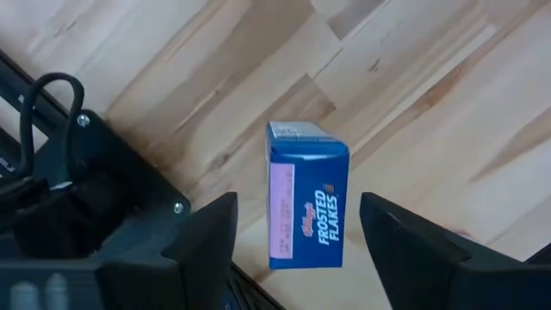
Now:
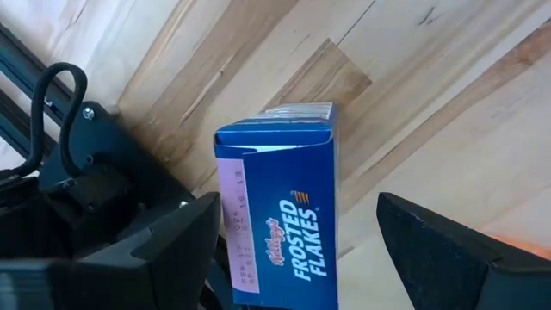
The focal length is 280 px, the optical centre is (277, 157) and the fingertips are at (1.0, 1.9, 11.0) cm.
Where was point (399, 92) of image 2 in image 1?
[354, 117]
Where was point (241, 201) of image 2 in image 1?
[288, 192]
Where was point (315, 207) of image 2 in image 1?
[336, 194]
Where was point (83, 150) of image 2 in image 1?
[80, 154]
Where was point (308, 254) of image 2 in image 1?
[329, 226]
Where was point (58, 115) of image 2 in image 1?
[40, 118]
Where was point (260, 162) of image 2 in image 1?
[305, 166]
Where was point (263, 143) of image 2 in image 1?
[307, 153]
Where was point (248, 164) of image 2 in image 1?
[297, 167]
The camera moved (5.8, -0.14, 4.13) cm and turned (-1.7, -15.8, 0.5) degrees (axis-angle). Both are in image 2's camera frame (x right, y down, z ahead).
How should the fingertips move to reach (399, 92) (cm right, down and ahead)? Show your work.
In image 1: (354, 117)
Lens distortion: small
Corrected for the turn = (354, 117) rotated by (1.7, 15.8, -0.5) degrees = (447, 102)
Shift in x = 447 - 399 = 48 px
Pixels from centre = 447 - 277 = 170 px
Depth = (focal length * move right - pixels from centre * move ahead) / shift = (280 * 5.8 - 170 * 4.13) / 48 = (1624 - 702.1) / 48 = 921.9 / 48 = 19.2 cm
Right of the camera = (x - centre x) * depth / focal length = (399 - 277) * 19.2 / 280 = 8.4 cm
Down from the camera = (y - centre y) * depth / focal length = (92 - 157) * 19.2 / 280 = -4.5 cm
From the fingertips = (right, down, depth) - fingertips = (8.4, -4.5, 19.2) - (1.0, 1.9, 11.0) = (7.4, -6.4, 8.2) cm
Between the fingers? no
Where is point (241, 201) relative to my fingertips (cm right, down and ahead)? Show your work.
In image 1: (288, 192)
Lens distortion: small
Corrected for the turn = (288, 192) rotated by (1.7, 15.8, -0.5) degrees = (368, 185)
Shift in x = 368 - 241 = 127 px
Pixels from centre = 368 - 277 = 91 px
Depth = (focal length * move right - pixels from centre * move ahead) / shift = (280 * 5.8 - 91 * 4.13) / 127 = (1624 - 375.83) / 127 = 1248.17 / 127 = 9.8 cm
Right of the camera = (x - centre x) * depth / focal length = (241 - 277) * 9.8 / 280 = -1.3 cm
Down from the camera = (y - centre y) * depth / focal length = (201 - 157) * 9.8 / 280 = 1.5 cm
From the fingertips = (right, down, depth) - fingertips = (-1.3, 1.5, 9.8) - (1.0, 1.9, 11.0) = (-2.3, -0.4, -1.2) cm
Between the fingers? maybe
